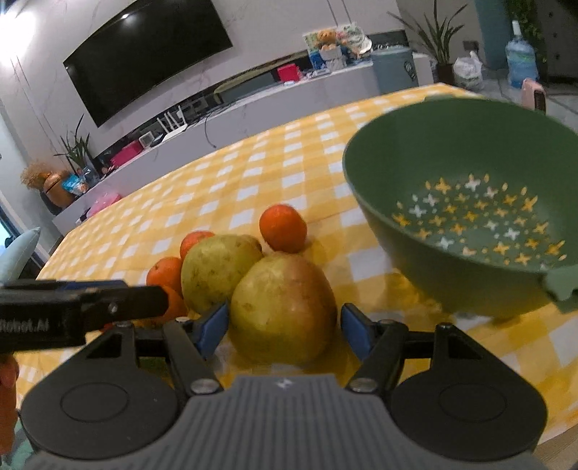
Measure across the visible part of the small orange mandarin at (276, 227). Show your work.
Real span ≈ 4.1 cm
Endpoints: (259, 226), (307, 230)
Span in pixels = sqrt((307 - 259)^2 + (230 - 226)^2) = 48 px
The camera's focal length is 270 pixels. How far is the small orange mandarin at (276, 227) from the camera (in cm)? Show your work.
Depth = focal length * real span / span in pixels = 270 * 4.1 / 48 = 23.1 cm
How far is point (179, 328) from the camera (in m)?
0.093
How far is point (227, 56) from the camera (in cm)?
148.9
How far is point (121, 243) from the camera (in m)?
0.408
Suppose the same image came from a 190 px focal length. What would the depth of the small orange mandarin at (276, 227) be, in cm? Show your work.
Depth = focal length * real span / span in pixels = 190 * 4.1 / 48 = 16.2 cm
